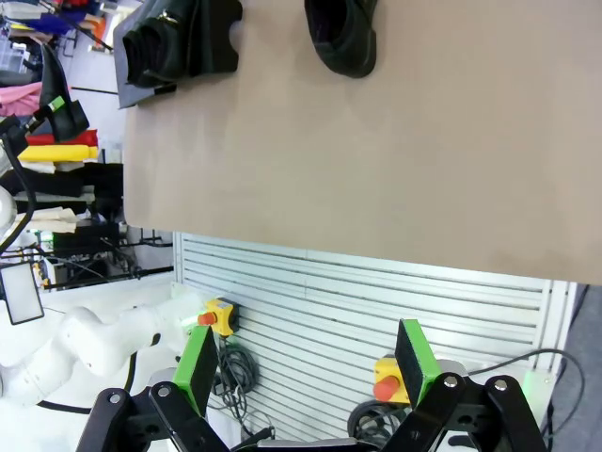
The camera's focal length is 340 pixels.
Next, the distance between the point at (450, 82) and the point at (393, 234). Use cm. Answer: 22.3 cm
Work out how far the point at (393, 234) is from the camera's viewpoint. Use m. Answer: 0.466 m
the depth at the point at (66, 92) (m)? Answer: 0.633 m
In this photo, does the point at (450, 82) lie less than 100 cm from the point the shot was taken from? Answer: yes
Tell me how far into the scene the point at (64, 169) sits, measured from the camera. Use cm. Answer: 158.1 cm
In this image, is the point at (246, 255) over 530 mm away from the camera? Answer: yes
